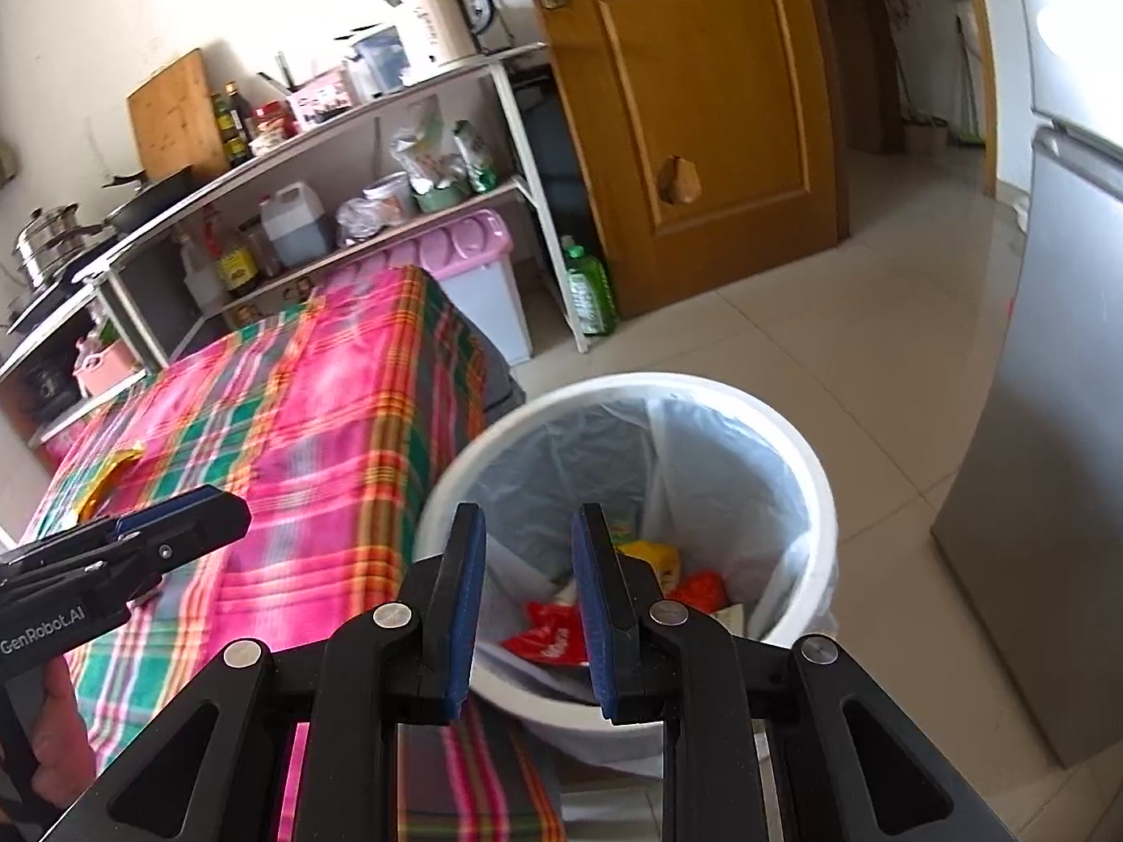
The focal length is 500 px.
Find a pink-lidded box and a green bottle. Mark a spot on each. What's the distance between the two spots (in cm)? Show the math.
Pink-lidded box: at (464, 250), depth ≈ 109.6 cm
Green bottle: at (589, 294), depth ≈ 116.3 cm
Difference across the image ≈ 30.5 cm
Depth difference = 116.3 - 109.6 = 6.7 cm
Distance = sqrt(difference across the image^2 + depth difference^2) = sqrt(30.5^2 + 6.7^2) = 31.2 cm
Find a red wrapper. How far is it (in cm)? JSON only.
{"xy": [550, 642], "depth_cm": 30.5}
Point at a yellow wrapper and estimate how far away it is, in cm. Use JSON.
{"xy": [108, 472], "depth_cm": 36.2}
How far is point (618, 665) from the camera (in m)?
0.068
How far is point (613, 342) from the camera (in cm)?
121.8
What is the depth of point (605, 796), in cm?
46.4
